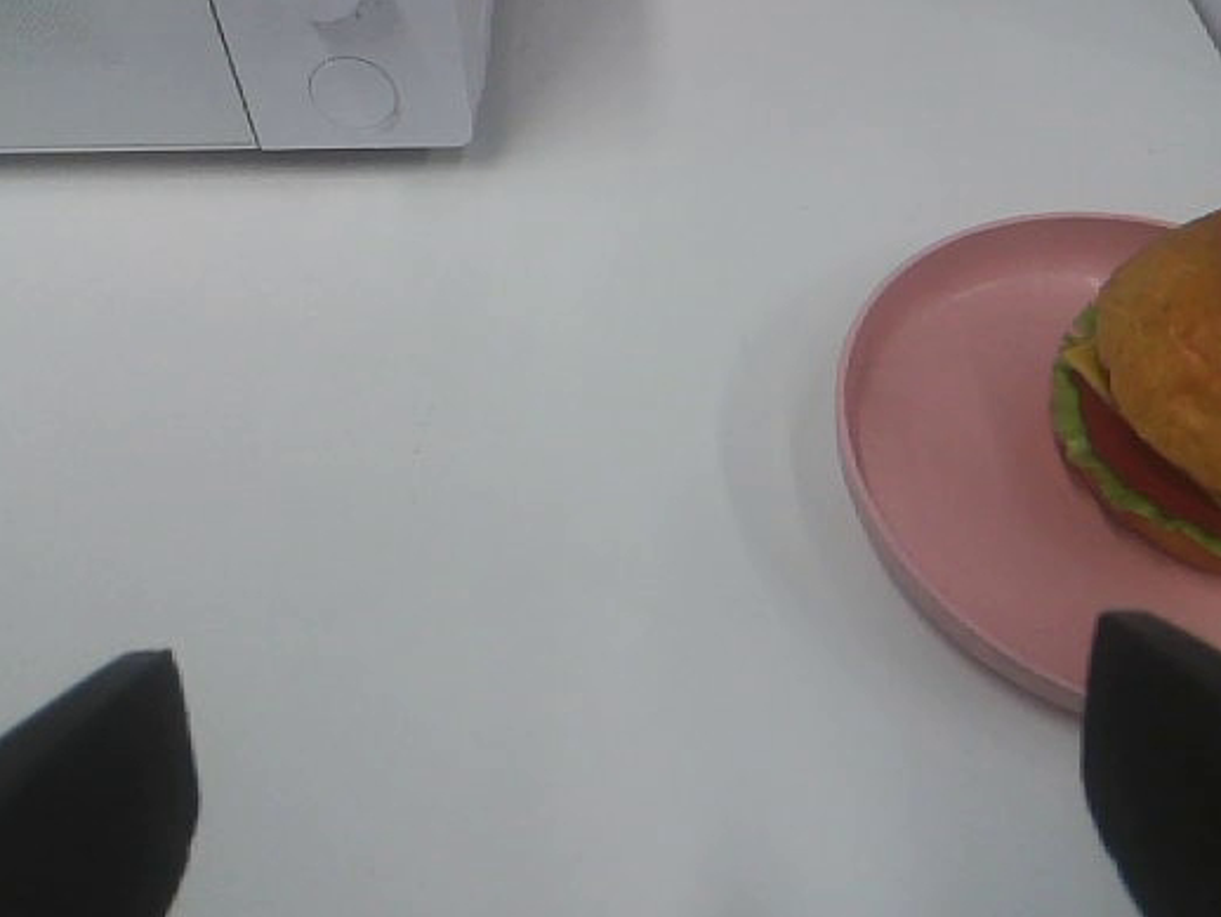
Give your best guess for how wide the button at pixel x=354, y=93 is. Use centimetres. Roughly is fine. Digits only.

3

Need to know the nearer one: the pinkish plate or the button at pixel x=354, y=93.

pinkish plate

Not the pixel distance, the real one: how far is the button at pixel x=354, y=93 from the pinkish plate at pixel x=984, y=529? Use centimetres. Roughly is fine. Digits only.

30

